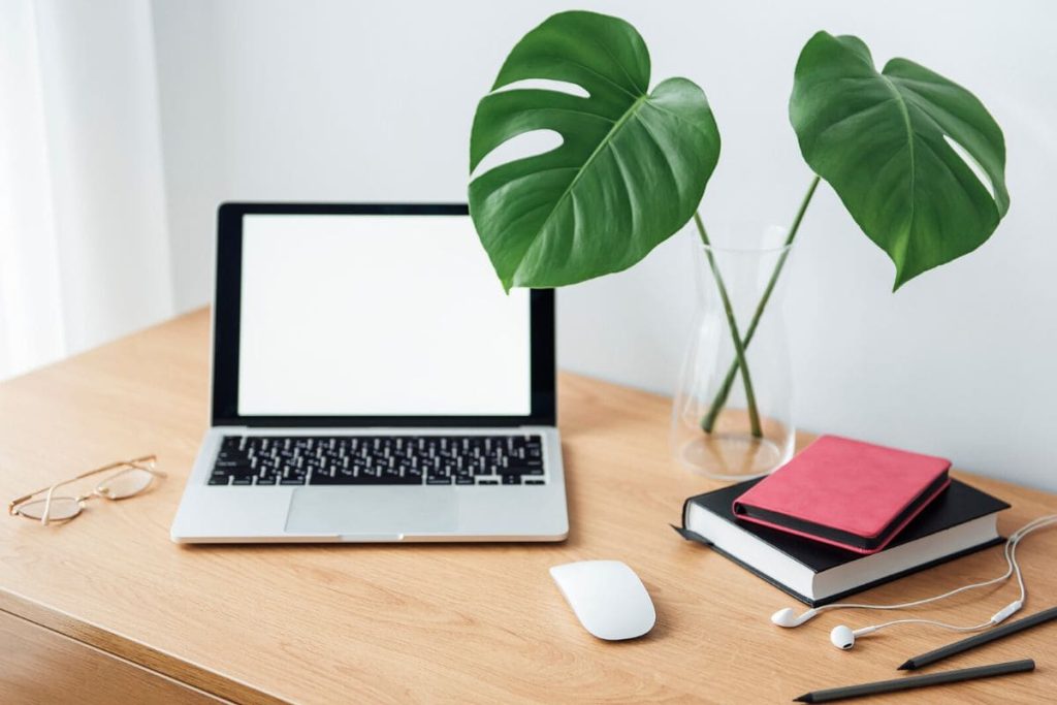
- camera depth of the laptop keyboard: 145 cm
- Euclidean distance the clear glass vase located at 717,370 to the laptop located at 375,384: 30 cm
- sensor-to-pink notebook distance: 132 cm
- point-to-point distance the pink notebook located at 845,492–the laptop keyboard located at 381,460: 39 cm
